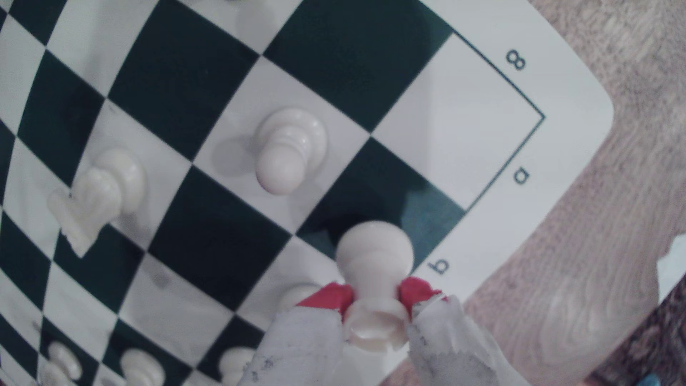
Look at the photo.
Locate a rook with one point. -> (374, 252)
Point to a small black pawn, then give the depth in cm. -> No small black pawn visible
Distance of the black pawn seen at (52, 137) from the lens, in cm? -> Black pawn not found
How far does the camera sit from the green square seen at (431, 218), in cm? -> Approx. 13 centimetres
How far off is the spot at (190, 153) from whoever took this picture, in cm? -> Approx. 12 centimetres
